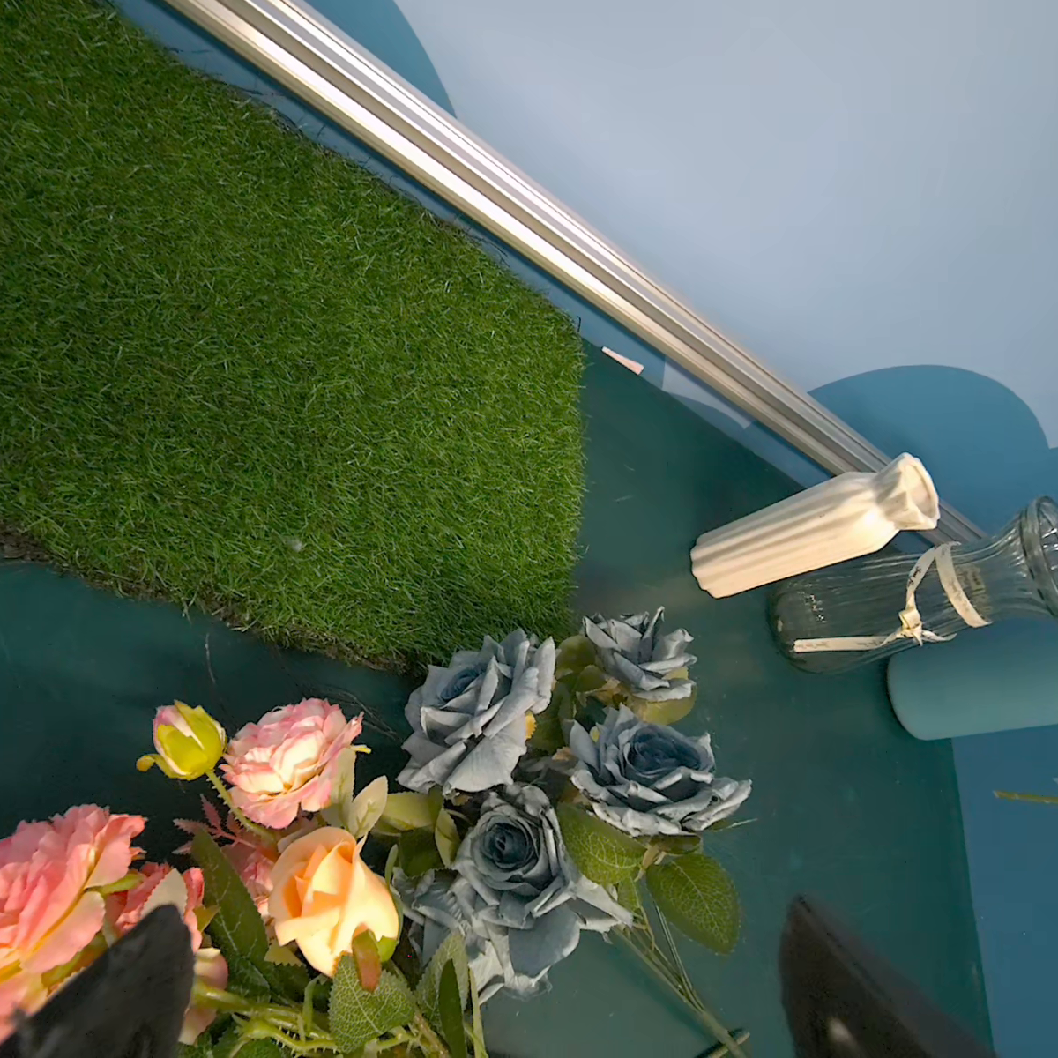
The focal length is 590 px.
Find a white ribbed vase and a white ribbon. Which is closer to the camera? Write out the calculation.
White ribbed vase: pixel (840, 519), depth ≈ 42.6 cm
White ribbon: pixel (940, 556), depth ≈ 47.2 cm
Depths: 42.6 < 47.2
Closer to the camera: white ribbed vase
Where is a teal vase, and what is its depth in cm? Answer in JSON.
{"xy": [1028, 677], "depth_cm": 55.9}
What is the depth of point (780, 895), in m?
0.498
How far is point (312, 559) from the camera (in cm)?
34.3
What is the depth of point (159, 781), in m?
0.286
